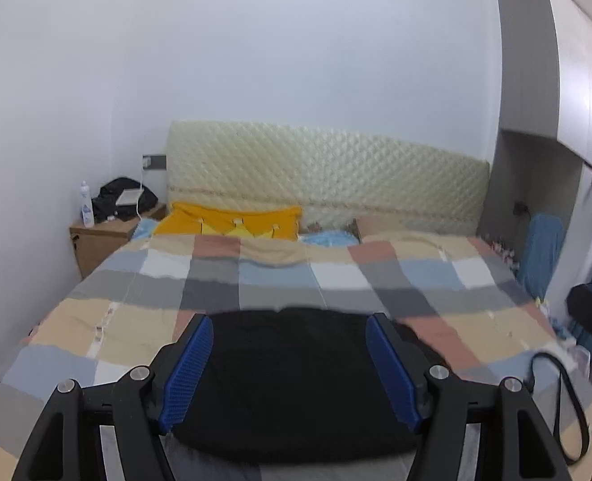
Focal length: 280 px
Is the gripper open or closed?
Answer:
The gripper is open.
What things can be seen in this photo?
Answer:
A bed with a patchwork-style cover, a headboard, pillows, black cloth, a bedside table, a bottle, a black strap and gripper fingers.
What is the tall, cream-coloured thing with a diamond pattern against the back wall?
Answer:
It is a padded headboard.
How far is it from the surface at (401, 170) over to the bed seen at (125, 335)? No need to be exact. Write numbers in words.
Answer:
One hundred thirty-two centimetres
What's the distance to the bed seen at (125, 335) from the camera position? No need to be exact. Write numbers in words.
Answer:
Fifty-five centimetres
